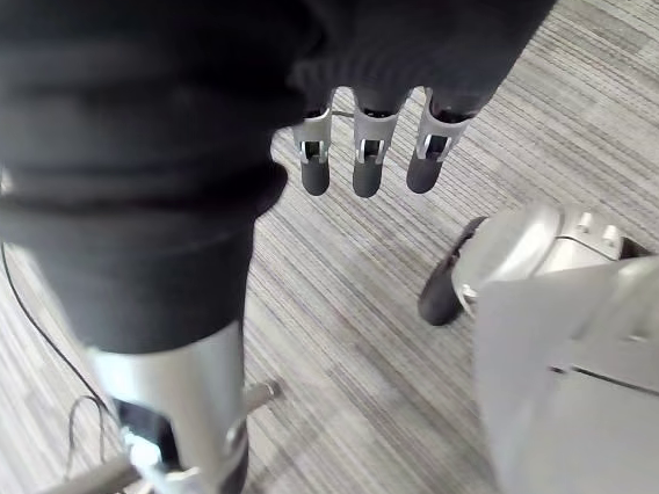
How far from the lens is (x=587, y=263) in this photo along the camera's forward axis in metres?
0.233

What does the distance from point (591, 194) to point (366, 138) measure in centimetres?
50.9

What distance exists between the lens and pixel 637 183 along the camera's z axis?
0.505 m

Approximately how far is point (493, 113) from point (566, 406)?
518 millimetres

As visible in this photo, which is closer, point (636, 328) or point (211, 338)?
point (211, 338)

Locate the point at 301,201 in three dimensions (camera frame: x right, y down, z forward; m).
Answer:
(-0.054, -0.085, 0.650)

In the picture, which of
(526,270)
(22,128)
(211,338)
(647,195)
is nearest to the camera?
(22,128)

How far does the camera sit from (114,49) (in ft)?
0.139

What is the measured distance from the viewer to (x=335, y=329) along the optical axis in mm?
608

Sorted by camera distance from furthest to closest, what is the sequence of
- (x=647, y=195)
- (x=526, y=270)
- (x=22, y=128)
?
(x=647, y=195) → (x=526, y=270) → (x=22, y=128)

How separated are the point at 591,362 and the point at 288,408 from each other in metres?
0.556

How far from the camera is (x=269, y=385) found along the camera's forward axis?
2.078ft

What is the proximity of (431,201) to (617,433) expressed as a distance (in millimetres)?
479

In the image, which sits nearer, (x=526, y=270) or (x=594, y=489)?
(x=594, y=489)

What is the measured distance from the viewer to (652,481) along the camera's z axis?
4.42 inches

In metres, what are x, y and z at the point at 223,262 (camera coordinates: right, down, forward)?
(-0.018, 0.003, 0.060)

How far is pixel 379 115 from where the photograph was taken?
133 millimetres

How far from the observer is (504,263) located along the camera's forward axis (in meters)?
0.266

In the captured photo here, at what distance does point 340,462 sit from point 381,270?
32.9 centimetres

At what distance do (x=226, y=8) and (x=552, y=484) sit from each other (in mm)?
201

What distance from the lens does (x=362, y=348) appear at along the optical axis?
1.942 feet

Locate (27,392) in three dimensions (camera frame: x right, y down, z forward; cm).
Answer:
(-68.8, 33.2, 75.5)

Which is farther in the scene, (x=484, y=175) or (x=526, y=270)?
(x=484, y=175)
